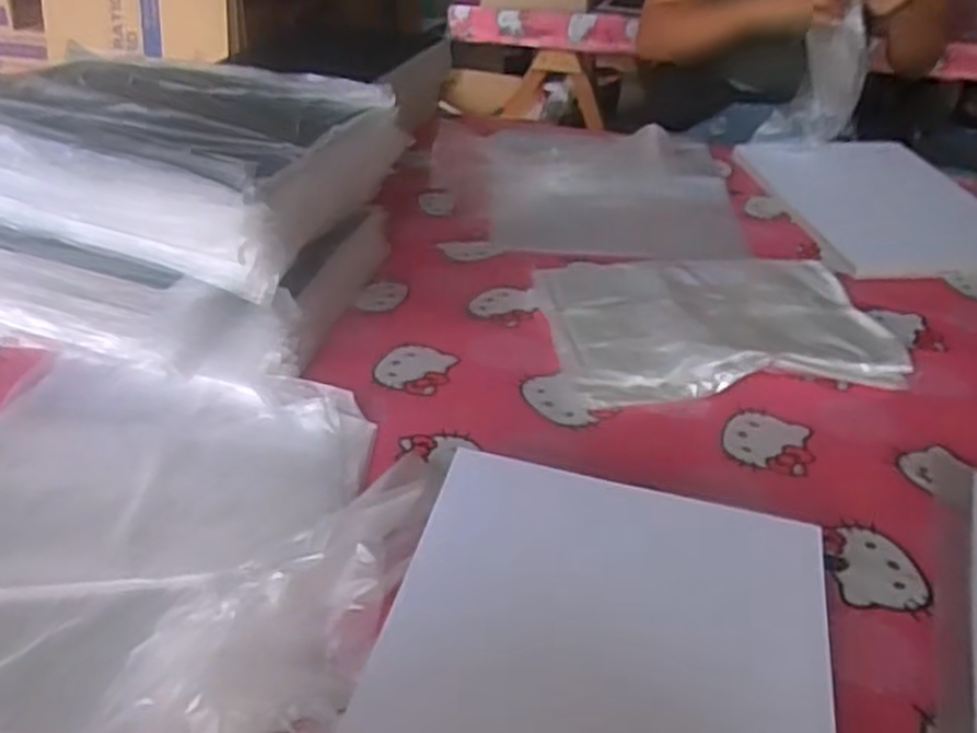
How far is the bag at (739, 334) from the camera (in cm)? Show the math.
Edges: (555, 351), (905, 346)
Actual span ≈ 35.6 cm
Span in pixels = √((905 - 555)² + (351 - 346)²) = 350 px
Focal length ≈ 850 px
Depth = focal length × actual span / span in pixels = 850 × 35.6 / 350 = 86.5 cm
